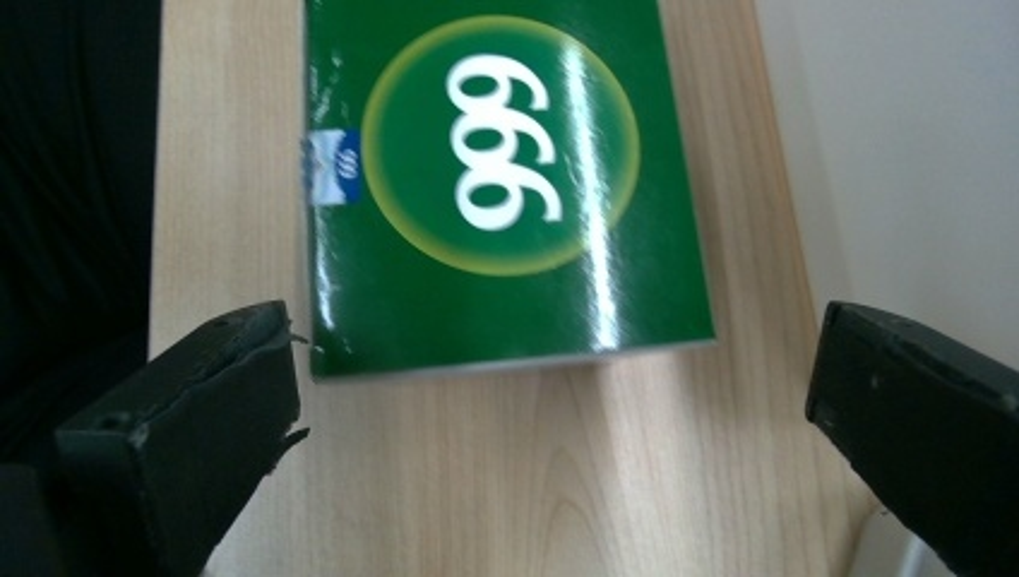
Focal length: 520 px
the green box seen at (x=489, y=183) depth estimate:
0.10 m.
